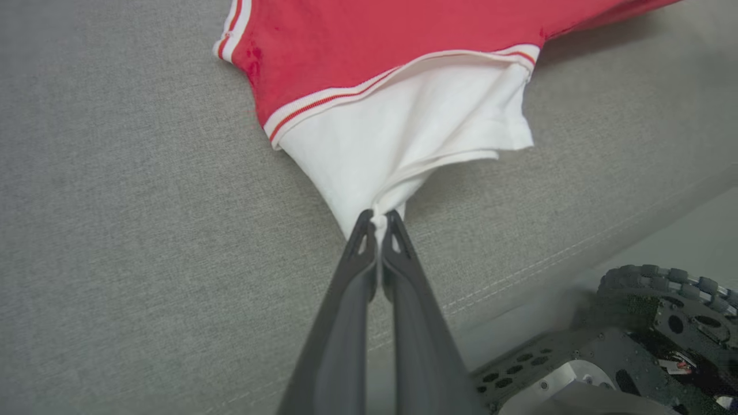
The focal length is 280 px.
Is the spot at pixel (363, 57) less than 0.14 m out from the lens? Answer yes or no.
no
What's the depth to the spot at pixel (484, 191)? In m, please. Just the number.
0.193
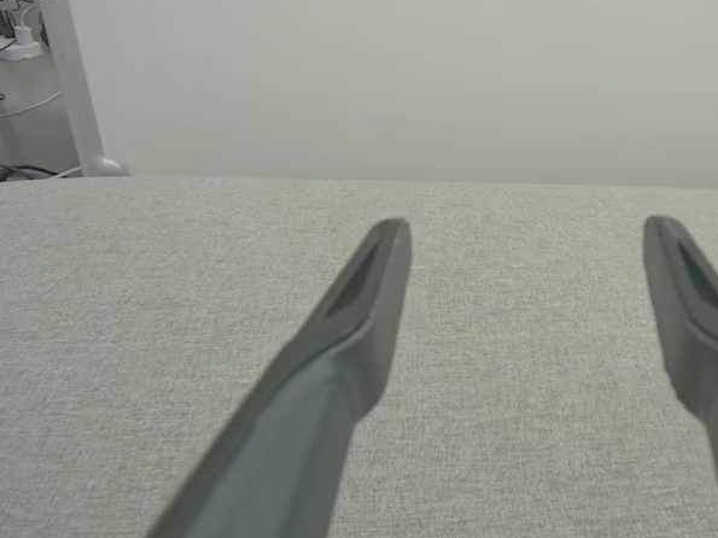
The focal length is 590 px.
Is the spot at pixel (682, 165) less than 1.3 m out from the lens? Answer yes or no.
yes
What's the depth to the spot at pixel (644, 16)? In m, please. Just the number.
0.554
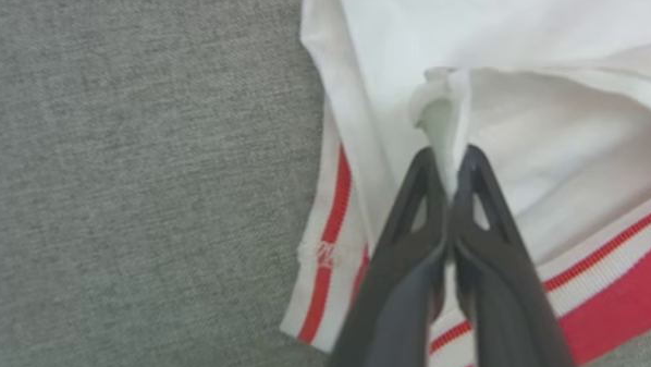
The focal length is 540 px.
Is the spot at pixel (379, 202) less than 0.09 m out from the lens? Answer yes or no.
no
What's the depth to the spot at pixel (95, 0)? In m, please. Just the number.
0.143
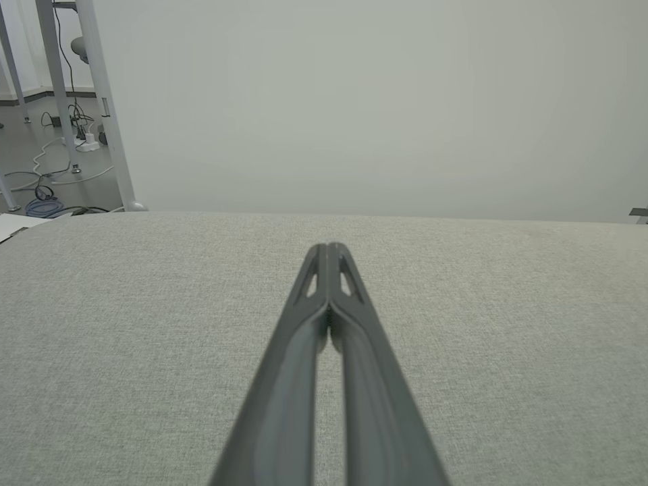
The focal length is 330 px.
Is the spot at pixel (448, 190) less than 2 m out from the lens? Answer yes or no.
yes
What's the depth to the spot at pixel (152, 255)? In m, please. Just the number.
0.348
